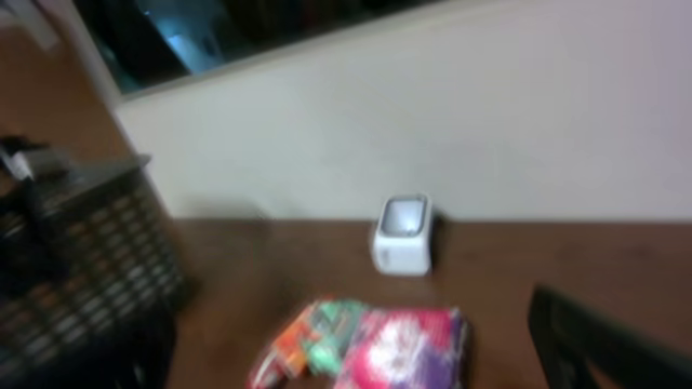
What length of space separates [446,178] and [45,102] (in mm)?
932

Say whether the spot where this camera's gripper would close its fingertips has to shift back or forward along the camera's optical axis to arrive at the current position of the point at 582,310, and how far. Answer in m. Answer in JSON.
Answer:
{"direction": "back", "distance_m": 0.020}

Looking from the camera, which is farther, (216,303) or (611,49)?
(216,303)

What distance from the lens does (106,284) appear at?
20.23 inches

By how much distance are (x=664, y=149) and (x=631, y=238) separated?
0.427ft

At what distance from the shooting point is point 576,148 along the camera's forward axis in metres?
0.53

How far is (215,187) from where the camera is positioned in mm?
898

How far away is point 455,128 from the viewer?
1.911ft

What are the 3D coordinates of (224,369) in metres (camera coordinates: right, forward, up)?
(-0.164, 0.482, -0.243)

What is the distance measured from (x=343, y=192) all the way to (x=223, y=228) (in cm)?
32.1

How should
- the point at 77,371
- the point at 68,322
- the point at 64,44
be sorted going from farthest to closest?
the point at 64,44, the point at 68,322, the point at 77,371

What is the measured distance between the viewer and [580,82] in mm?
480

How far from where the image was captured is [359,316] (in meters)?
0.42

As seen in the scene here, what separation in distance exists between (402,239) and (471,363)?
187 mm

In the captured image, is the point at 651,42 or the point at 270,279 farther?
the point at 270,279

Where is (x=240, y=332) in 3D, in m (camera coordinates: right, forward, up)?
(-0.156, 0.534, -0.213)

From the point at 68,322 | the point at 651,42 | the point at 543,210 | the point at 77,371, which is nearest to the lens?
the point at 77,371

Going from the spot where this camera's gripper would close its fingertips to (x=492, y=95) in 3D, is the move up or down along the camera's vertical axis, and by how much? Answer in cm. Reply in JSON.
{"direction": "up", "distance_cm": 18.4}

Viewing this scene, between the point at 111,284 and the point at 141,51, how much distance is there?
1.767ft

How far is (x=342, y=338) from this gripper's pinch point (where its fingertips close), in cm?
34.6

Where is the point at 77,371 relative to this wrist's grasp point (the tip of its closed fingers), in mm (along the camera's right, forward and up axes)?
(-48, -32, 3)

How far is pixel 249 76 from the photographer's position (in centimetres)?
69.6

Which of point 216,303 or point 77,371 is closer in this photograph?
point 77,371

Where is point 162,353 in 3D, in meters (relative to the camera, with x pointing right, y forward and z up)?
(-0.045, 0.088, -0.041)

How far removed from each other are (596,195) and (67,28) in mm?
1179

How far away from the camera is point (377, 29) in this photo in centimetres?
55.2

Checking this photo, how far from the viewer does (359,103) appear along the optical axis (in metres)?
0.63
